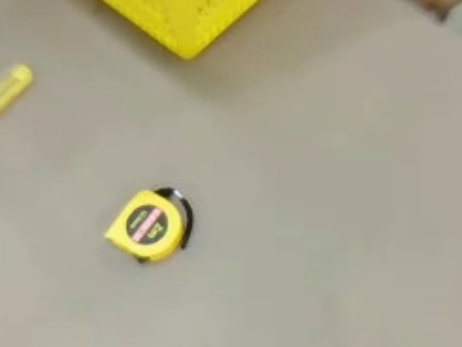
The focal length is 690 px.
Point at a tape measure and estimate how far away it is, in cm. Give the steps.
Position in the image: (151, 225)
Edges: (133, 256), (178, 193)
Apparent size = sqrt((178 - 133)^2 + (256 - 193)^2) = 77 px
Real size ≈ 7.2 cm
Distance = focal length * real size / apparent size = 690 * 7.2 / 77 = 64.5 cm
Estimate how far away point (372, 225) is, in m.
0.626
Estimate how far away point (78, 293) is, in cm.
61.8
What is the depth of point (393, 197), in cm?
63.6
